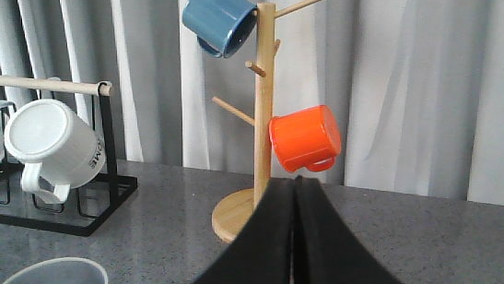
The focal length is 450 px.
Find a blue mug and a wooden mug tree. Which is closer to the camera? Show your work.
Blue mug: pixel (217, 15), depth ≈ 52.1 cm
Wooden mug tree: pixel (234, 209), depth ≈ 62.0 cm
Compare the depths: 52.1 < 62.0
Closer to the camera: blue mug
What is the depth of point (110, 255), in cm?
53.9
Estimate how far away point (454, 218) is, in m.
0.637
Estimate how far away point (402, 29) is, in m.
0.613
